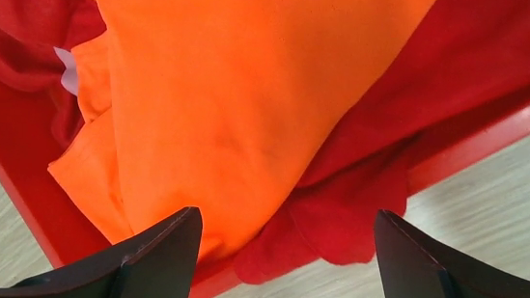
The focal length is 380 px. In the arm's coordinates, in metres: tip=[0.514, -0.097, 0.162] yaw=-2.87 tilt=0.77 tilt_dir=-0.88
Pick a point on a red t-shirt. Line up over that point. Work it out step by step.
Red t-shirt: at (358, 198)
Where the gripper would land: (329, 181)
Gap right in the image ≈ 0.018 m
Gap up in the image ≈ -0.007 m
Image right, in the arm's axes = (cos(yaw), sin(yaw)) = (cos(-2.87), sin(-2.87)) = (-0.963, -0.268)
Image up, in the arm's axes = (-sin(yaw), cos(yaw)) = (0.268, -0.963)
Move = gap right · image right + gap up · image up = 0.018 · (-0.963, -0.268) + (-0.007) · (0.268, -0.963) = (-0.019, 0.002) m
New position = tip + move = (0.514, -0.097) + (-0.019, 0.002) = (0.495, -0.095) m
Distance to move = √((-0.019)² + 0.002²) = 0.019 m
Lined up before the move (within 0.02 m)? 0.019 < 0.02, so yes
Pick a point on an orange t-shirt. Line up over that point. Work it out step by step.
Orange t-shirt: at (243, 63)
Where the gripper would land: (329, 181)
Gap right in the image ≈ -0.046 m
Gap up in the image ≈ 0.063 m
Image right, in the arm's axes = (cos(yaw), sin(yaw)) = (cos(-2.87), sin(-2.87)) = (-0.963, -0.268)
Image up, in the arm's axes = (-sin(yaw), cos(yaw)) = (0.268, -0.963)
Move = gap right · image right + gap up · image up = -0.046 · (-0.963, -0.268) + 0.063 · (0.268, -0.963) = (0.061, -0.048) m
New position = tip + move = (0.514, -0.097) + (0.061, -0.048) = (0.575, -0.145) m
Distance to move = √(0.061² + (-0.048)²) = 0.078 m
Lined up before the move (within 0.02 m)? 0.078 ≥ 0.02, so no
